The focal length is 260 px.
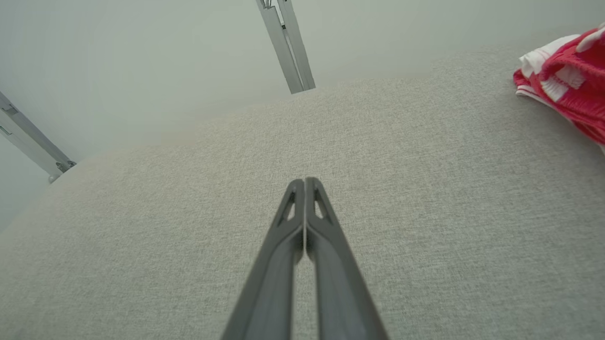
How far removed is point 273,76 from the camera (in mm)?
726

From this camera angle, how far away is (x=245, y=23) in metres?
0.637

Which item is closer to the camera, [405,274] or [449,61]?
[405,274]

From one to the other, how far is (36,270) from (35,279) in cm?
1.8

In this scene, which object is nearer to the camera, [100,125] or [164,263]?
[164,263]

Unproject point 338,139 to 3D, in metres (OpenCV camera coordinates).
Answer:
(0.040, -0.034, 0.285)

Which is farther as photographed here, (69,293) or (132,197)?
(132,197)

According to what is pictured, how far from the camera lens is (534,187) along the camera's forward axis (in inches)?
7.18

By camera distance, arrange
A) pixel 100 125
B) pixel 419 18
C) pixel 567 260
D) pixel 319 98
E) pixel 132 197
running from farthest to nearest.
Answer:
1. pixel 100 125
2. pixel 419 18
3. pixel 319 98
4. pixel 132 197
5. pixel 567 260

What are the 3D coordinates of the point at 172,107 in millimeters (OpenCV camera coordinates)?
(-420, -203, 818)

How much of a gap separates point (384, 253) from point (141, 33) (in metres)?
0.813

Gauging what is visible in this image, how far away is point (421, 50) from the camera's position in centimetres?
64.9

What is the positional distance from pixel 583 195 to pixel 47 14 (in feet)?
3.611

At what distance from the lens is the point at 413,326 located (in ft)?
0.491

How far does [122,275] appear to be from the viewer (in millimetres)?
239

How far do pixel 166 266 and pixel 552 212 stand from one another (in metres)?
0.299

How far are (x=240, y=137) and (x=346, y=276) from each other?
32.0 cm

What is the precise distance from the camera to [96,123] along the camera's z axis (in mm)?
883

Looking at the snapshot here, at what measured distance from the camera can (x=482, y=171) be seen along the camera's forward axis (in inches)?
8.02

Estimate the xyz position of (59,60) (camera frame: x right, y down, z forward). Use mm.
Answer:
(-742, -336, 730)

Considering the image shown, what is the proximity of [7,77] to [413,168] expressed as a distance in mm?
1257

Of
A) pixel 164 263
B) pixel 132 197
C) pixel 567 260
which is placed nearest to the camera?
pixel 567 260

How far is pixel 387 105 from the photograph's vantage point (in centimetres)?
30.8
